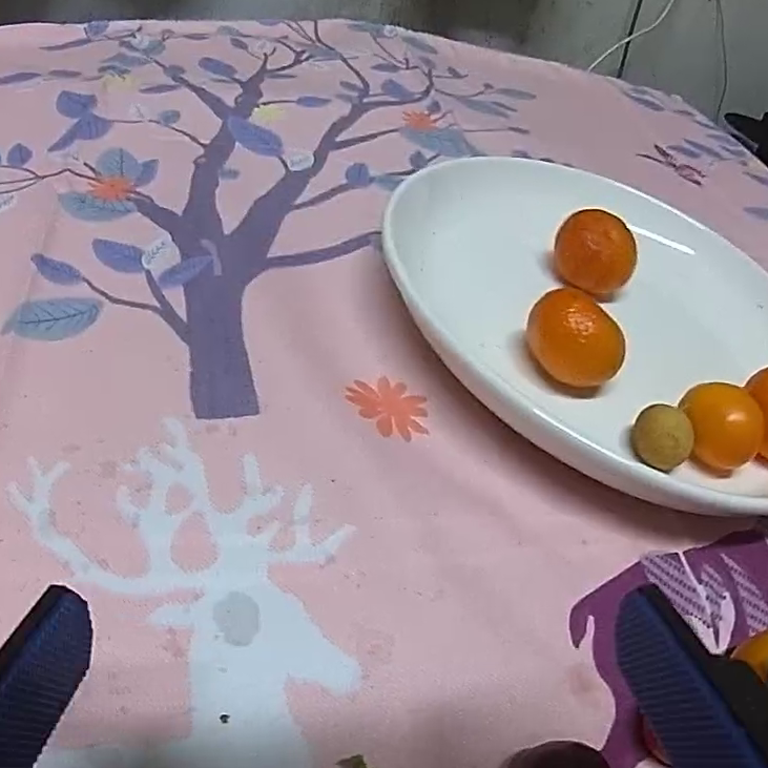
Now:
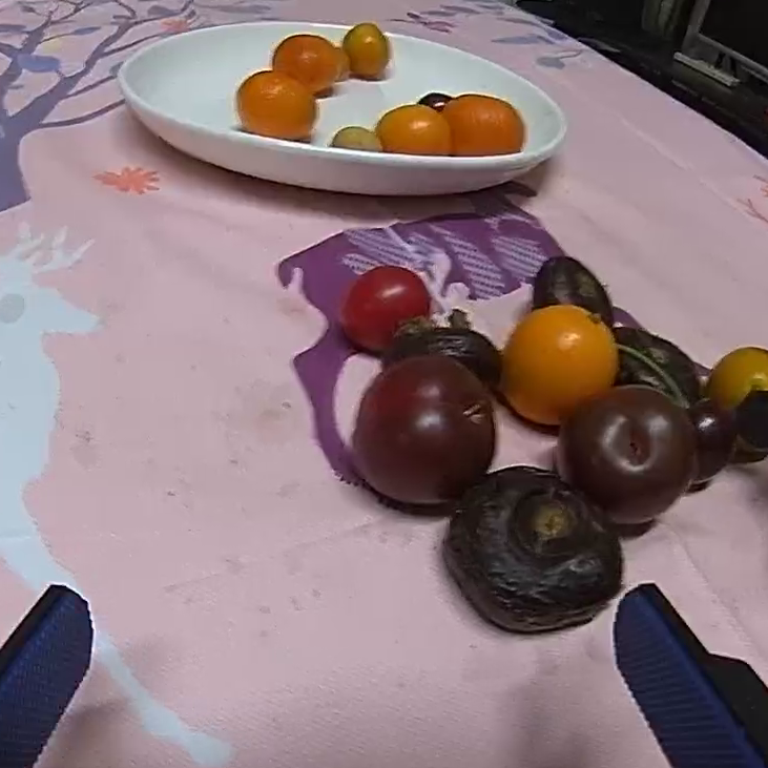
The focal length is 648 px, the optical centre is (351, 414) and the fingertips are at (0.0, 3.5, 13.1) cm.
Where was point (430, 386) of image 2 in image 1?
out of view
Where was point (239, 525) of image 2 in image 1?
out of view
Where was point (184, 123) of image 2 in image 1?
[471, 360]
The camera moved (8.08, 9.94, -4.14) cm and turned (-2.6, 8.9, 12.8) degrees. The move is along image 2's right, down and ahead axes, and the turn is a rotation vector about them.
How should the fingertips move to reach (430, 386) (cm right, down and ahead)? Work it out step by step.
In image 1: out of view, so can't triangulate
Estimated depth ≈ 16.3 cm
Right of the camera = (x - centre x) × depth / focal length = (430 - 351) × 16.3 / 648 = 2.0 cm
Down from the camera = (y - centre y) × depth / focal length = (386 - 414) × 16.3 / 648 = -0.7 cm
Offset = (right, down, depth) - fingertips = (2.0, -0.7, 16.3) - (0.0, 3.5, 13.1) = (2.0, -4.2, 3.2) cm
Between the fingers? no
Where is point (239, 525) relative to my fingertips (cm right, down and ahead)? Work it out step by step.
In image 1: out of view, so can't triangulate
Estimated depth ≈ 16.8 cm
Right of the camera ≈ -3.0 cm
Down from the camera ≈ 3.0 cm
Offset = (right, down, depth) - fingertips = (-3.0, 3.0, 16.8) - (0.0, 3.5, 13.1) = (-3.0, -0.5, 3.7) cm
Between the fingers? no
